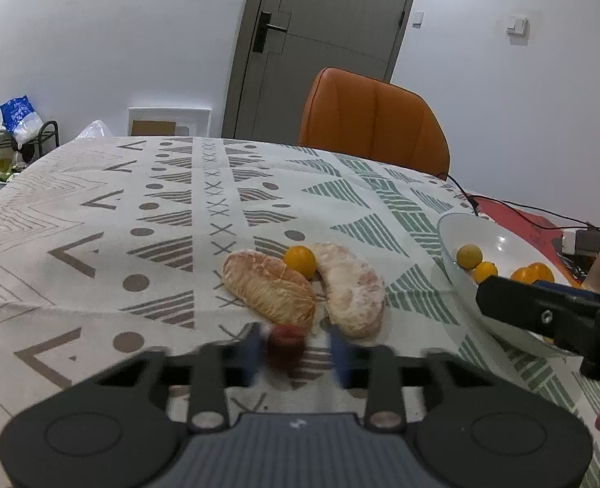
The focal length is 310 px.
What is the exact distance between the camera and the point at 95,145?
358mm

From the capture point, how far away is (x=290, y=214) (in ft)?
0.928

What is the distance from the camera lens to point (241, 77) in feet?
4.583

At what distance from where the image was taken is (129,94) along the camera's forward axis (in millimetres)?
1279

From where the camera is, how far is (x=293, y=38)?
4.356 feet

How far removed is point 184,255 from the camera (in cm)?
20.3

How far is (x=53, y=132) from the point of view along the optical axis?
117.8cm

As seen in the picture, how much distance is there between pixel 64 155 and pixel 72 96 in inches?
56.21

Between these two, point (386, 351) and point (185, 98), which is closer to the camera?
point (386, 351)

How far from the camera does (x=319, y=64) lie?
4.726 ft

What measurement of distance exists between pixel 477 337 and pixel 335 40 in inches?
65.58

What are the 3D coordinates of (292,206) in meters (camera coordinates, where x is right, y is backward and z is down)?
(-0.007, -0.297, -0.037)

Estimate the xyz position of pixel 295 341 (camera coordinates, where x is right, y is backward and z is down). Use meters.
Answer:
(-0.002, -0.150, 0.050)

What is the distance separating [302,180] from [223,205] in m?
0.126

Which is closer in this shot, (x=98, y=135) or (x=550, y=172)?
(x=550, y=172)

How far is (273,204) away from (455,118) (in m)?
1.190

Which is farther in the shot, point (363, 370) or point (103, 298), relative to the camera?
point (103, 298)

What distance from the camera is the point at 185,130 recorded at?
4.810 ft

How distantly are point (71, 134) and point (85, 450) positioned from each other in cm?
188.2

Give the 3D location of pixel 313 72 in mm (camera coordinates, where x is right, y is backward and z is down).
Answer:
(72, -1461, -934)

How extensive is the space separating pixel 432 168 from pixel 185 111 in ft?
4.094

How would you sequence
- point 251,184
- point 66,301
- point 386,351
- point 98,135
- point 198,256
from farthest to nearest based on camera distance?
point 98,135 > point 251,184 > point 198,256 > point 66,301 > point 386,351

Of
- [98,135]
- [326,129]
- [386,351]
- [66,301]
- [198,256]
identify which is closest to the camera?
[386,351]
